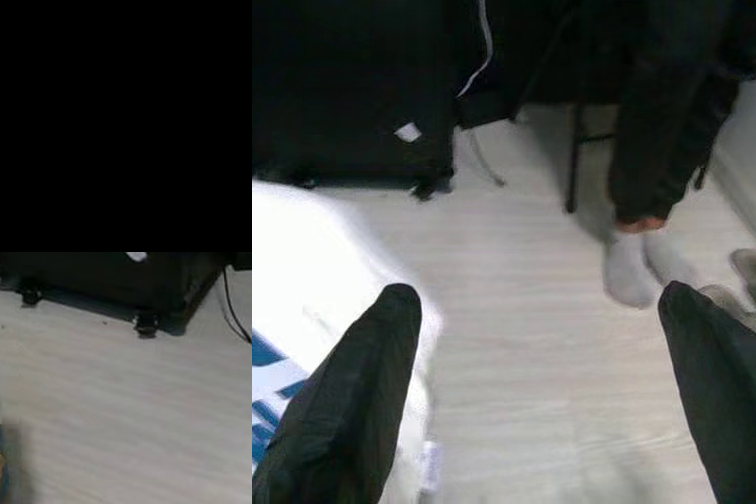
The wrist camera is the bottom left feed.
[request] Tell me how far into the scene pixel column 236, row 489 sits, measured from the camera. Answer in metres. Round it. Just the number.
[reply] 0.78
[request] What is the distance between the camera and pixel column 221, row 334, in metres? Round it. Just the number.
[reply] 1.06
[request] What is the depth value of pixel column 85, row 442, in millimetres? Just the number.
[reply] 844
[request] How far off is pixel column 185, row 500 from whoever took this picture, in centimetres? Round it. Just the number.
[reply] 76
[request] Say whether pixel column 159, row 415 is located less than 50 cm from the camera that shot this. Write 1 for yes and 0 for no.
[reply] 0
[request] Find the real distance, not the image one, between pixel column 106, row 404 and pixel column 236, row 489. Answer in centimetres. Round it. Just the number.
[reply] 27
